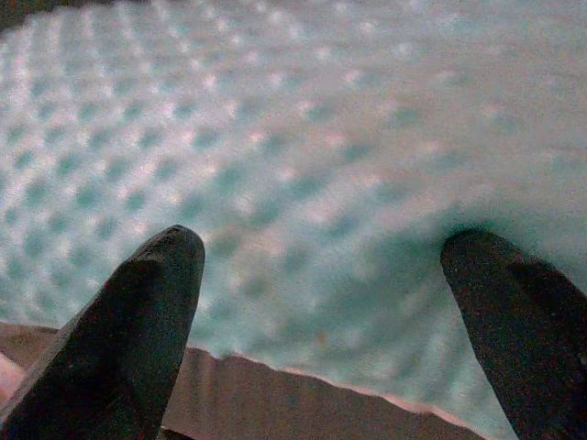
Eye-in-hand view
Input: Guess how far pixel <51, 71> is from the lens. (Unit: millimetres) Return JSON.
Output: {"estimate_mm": 174}
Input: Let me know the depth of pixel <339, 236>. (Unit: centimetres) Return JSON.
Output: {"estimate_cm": 10.6}
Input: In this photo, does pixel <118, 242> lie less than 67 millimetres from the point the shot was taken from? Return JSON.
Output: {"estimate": false}
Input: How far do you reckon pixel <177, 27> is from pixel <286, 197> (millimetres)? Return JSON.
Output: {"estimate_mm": 111}
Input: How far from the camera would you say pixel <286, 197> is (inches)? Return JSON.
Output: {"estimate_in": 4.5}
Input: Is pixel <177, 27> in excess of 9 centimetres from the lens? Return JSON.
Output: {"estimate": true}
